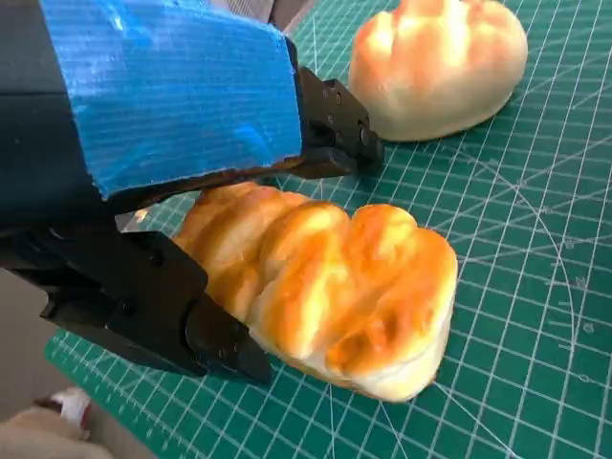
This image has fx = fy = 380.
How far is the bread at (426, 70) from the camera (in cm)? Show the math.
True size ~ 7.4 cm
Opposite edges: (349, 70), (524, 70)
Apparent size = 524 - 349 = 175 px
Depth = focal length * true size / apparent size = 380 * 7.4 / 175 = 16.1 cm
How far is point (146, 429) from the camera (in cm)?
14.7
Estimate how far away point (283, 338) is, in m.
0.104
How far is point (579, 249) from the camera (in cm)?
13.0
